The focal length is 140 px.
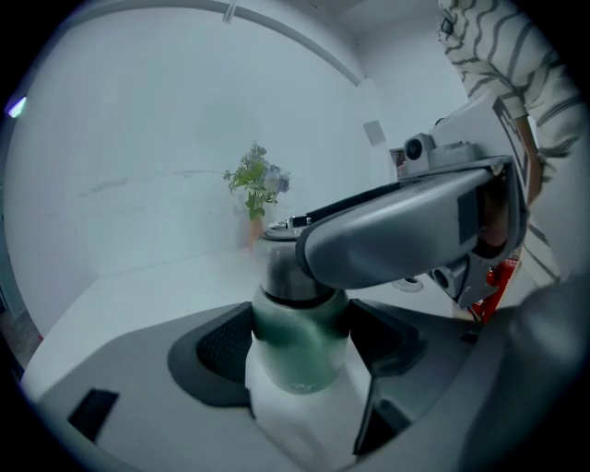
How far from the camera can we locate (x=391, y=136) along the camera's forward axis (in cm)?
98.4

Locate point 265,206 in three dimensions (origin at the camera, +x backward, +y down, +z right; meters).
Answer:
(-0.398, -0.086, -0.092)

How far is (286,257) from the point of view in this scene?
0.060 metres

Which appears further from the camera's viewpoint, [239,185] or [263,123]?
[263,123]

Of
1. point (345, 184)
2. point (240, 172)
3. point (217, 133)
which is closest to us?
point (240, 172)

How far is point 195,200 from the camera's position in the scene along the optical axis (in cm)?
40.4

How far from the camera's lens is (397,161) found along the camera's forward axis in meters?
1.112

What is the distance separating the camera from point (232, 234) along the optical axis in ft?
1.640

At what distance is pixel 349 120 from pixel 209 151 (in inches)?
42.02

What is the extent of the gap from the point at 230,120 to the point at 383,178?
1.390m

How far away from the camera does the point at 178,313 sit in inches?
6.84

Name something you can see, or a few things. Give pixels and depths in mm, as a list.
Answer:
- pale green metal bottle [296,355]: 66 mm

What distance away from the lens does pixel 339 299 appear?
72 millimetres

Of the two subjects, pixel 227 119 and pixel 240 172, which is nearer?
pixel 240 172

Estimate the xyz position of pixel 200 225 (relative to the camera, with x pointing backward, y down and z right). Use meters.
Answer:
(-0.425, -0.034, -0.331)

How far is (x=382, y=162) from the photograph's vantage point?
115.7cm

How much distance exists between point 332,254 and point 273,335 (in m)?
0.060

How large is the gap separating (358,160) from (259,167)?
3.121ft
